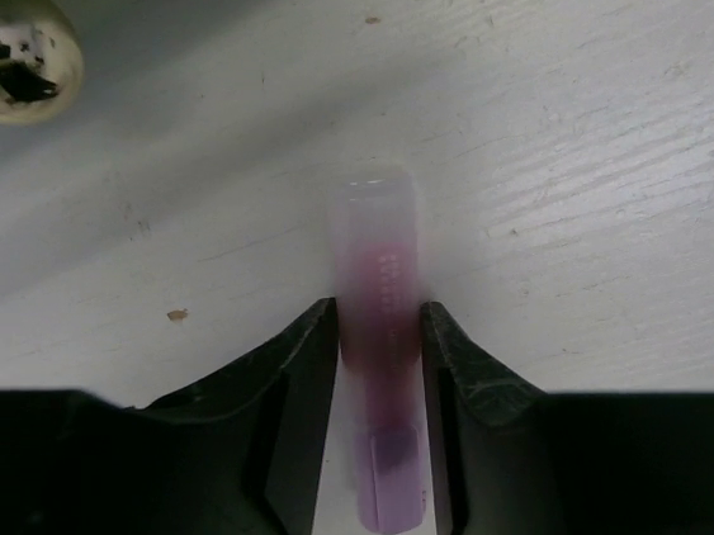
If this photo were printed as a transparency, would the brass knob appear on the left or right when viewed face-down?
right
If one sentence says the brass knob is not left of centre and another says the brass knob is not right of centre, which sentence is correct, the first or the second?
the second
